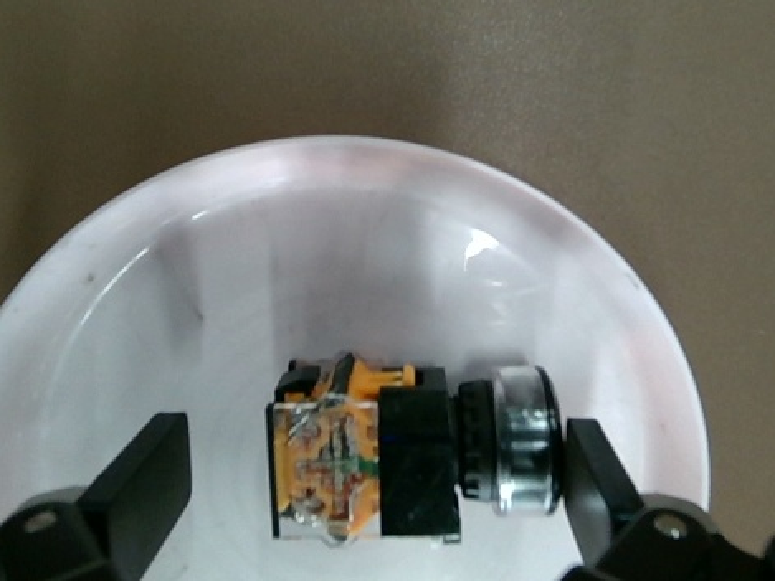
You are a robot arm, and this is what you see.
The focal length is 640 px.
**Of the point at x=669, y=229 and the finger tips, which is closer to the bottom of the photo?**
The finger tips.

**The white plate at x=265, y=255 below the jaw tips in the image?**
No.

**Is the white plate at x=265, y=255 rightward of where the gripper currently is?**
No.

